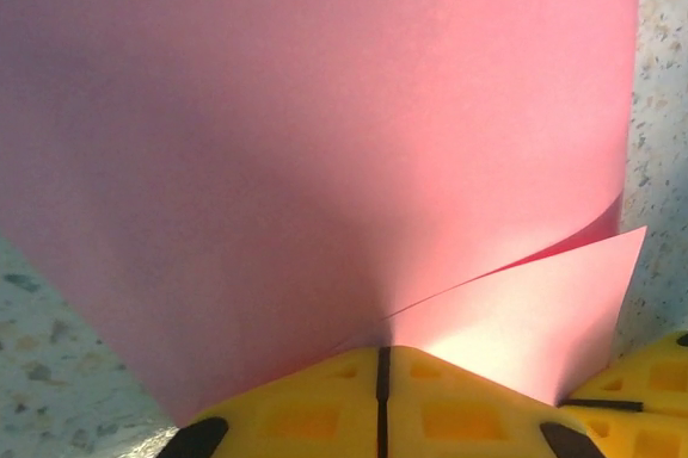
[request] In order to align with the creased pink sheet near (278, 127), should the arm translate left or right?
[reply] left
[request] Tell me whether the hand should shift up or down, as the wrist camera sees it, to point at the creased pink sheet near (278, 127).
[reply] up
